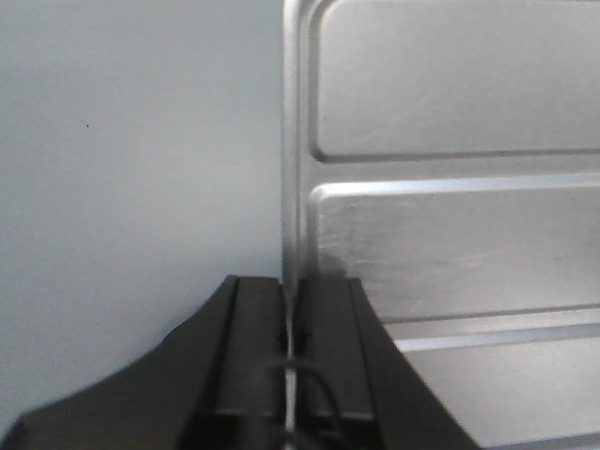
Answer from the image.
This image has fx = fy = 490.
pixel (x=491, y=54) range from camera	125 millimetres
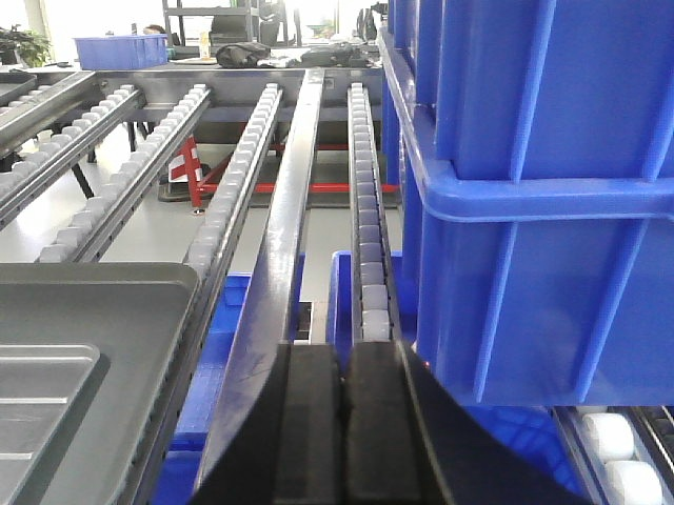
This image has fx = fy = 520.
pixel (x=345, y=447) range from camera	82 millimetres
